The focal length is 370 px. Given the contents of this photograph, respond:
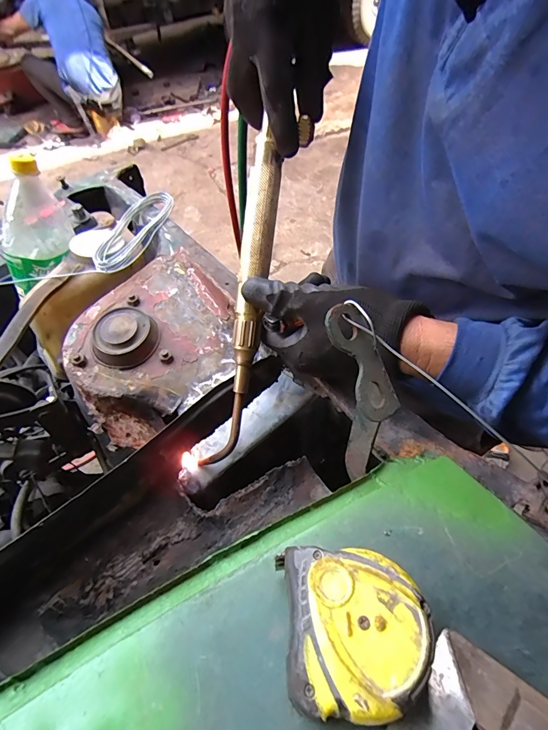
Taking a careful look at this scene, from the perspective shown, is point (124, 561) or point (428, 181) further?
point (124, 561)

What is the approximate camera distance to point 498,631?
0.631ft

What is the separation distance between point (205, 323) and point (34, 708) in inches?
13.82

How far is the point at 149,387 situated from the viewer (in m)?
0.409

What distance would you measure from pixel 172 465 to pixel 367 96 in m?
0.356

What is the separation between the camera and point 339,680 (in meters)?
0.151

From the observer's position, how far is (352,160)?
1.100 ft

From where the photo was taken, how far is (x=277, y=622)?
0.645 ft

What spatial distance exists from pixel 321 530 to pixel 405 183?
0.855 ft

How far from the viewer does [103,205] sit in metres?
0.746

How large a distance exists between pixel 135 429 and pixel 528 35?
447 millimetres

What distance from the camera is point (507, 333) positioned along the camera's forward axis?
0.895 ft

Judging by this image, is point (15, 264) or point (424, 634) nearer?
point (424, 634)

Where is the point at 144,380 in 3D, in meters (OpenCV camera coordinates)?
(-0.142, 0.017, 0.411)

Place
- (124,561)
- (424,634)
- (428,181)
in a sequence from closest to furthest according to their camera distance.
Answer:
(424,634) < (428,181) < (124,561)

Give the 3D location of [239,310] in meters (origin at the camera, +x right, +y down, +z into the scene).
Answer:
(-0.031, -0.049, 0.332)

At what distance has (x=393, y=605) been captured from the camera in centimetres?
16.8

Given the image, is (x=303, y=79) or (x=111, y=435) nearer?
(x=303, y=79)

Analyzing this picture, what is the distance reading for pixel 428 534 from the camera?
0.225m

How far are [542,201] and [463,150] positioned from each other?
5.8cm

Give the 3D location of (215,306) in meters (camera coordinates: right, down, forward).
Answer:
(-0.072, -0.073, 0.465)

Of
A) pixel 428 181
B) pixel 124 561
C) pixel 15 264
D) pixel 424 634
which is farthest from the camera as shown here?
pixel 15 264

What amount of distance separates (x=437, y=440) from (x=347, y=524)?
0.119m
